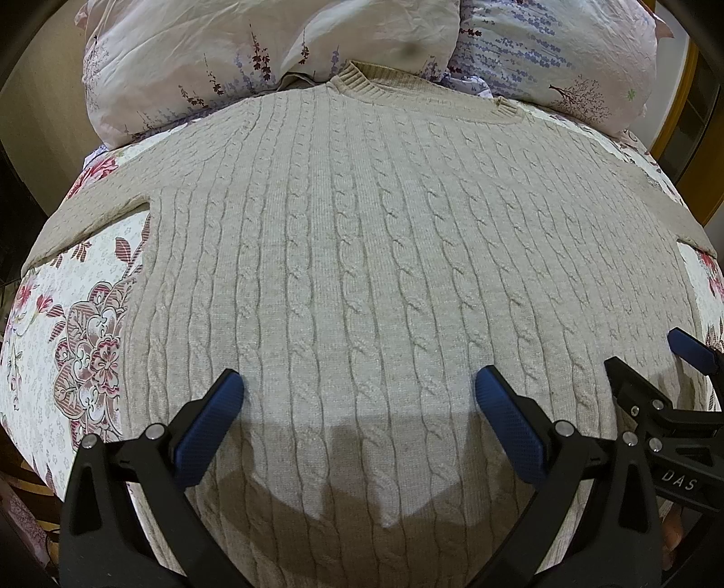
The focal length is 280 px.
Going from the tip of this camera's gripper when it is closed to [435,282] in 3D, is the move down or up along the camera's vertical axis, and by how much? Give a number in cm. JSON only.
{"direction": "up", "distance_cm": 4.3}

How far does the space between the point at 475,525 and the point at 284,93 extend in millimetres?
390

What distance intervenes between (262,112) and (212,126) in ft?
0.187

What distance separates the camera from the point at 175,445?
0.198 ft

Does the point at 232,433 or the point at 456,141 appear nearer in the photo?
the point at 232,433

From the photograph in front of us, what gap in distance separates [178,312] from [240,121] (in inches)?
8.30

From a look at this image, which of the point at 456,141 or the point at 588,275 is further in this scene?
the point at 456,141

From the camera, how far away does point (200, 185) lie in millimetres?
181

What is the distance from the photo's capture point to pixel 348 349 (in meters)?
0.125

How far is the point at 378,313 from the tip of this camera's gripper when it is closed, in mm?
29

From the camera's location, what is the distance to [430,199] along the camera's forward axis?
0.165 meters

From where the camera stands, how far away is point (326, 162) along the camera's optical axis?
0.189 metres

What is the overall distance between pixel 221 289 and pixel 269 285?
0.093 feet

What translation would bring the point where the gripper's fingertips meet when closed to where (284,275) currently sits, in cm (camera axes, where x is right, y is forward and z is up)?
(-4.0, 1.3, 4.7)

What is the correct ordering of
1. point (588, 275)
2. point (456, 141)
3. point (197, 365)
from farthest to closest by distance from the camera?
point (456, 141) → point (588, 275) → point (197, 365)

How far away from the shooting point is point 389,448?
0.340 feet

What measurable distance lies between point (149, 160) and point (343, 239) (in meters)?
0.256

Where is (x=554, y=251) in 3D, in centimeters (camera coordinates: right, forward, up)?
(12.5, 14.8, 3.1)

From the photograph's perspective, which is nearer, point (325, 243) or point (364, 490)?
point (364, 490)

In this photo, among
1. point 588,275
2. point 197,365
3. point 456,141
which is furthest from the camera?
point 456,141

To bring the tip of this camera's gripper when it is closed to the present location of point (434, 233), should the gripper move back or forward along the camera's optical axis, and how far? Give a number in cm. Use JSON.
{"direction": "forward", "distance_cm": 2.2}

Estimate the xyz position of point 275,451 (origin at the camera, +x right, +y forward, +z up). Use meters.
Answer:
(-0.037, 0.103, -0.066)

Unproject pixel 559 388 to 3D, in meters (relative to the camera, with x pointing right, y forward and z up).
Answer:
(0.099, 0.109, -0.045)

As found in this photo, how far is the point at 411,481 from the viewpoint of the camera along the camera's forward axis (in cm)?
9.6

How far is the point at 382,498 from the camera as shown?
9.3 cm

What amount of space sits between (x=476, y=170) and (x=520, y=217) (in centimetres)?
5.3

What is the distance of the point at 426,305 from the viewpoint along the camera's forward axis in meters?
0.134
